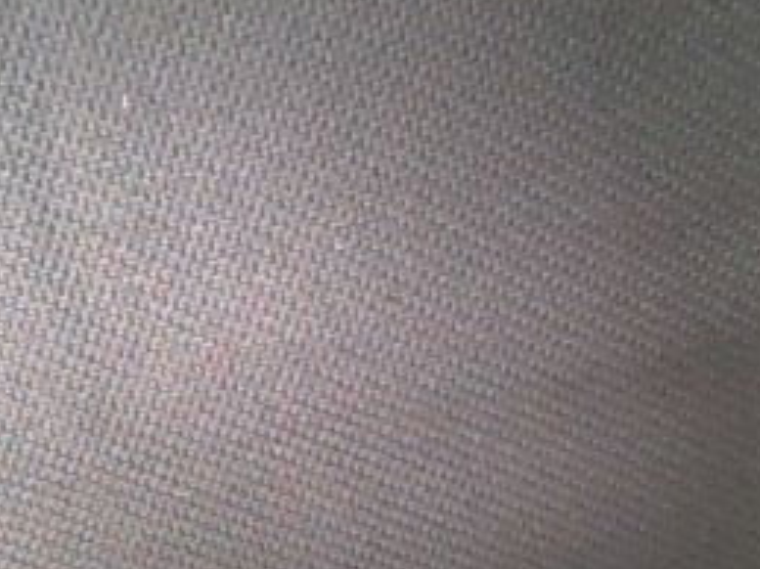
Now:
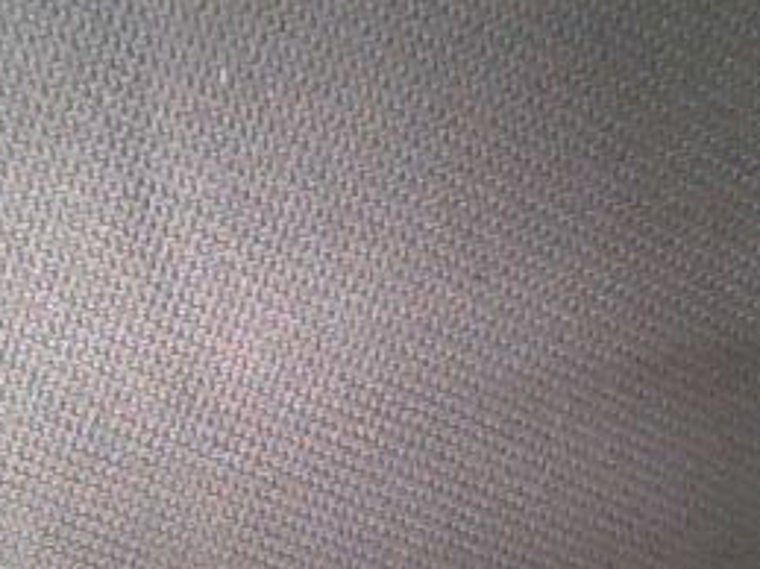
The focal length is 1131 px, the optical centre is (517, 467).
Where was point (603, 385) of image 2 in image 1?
[520, 403]
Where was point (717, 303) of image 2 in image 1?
[633, 319]
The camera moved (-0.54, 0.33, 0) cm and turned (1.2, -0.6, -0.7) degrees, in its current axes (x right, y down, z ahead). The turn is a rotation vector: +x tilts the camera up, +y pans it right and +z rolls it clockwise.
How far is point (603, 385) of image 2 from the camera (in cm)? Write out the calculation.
Same point in image 1: (520, 403)
Lens distortion: small
Without the rotation = (520, 403) rotated by (-1.2, 0.6, 0.7) degrees = (532, 427)
Disparity in x = 532 - 603 = -71 px
Pixels from centre = 532 - 517 = 15 px
Depth = (focal length * move right - pixels from centre * move ahead) / disparity = (1131 * (-0.54) - 15 * 0) / (-71) = (-610.74 - 0) / (-71) = -610.74 / (-71) = 8.6 cm
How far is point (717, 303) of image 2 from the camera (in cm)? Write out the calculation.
Same point in image 1: (633, 319)
Lens distortion: small
Without the rotation = (633, 319) rotated by (-1.2, 0.6, 0.7) degrees = (646, 344)
Disparity in x = 646 - 717 = -71 px
Pixels from centre = 646 - 517 = 129 px
Depth = (focal length * move right - pixels from centre * move ahead) / disparity = (1131 * (-0.54) - 129 * 0) / (-71) = (-610.74 - 0) / (-71) = -610.74 / (-71) = 8.6 cm
